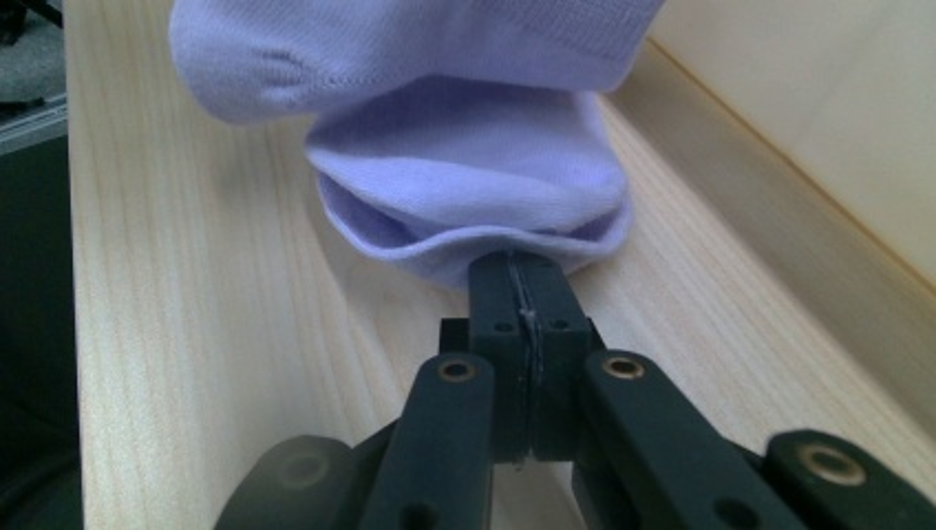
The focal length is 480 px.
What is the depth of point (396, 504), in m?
0.046
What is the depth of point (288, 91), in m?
0.092
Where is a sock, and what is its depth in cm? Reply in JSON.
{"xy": [469, 168], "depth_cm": 9.2}
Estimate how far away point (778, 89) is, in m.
0.119
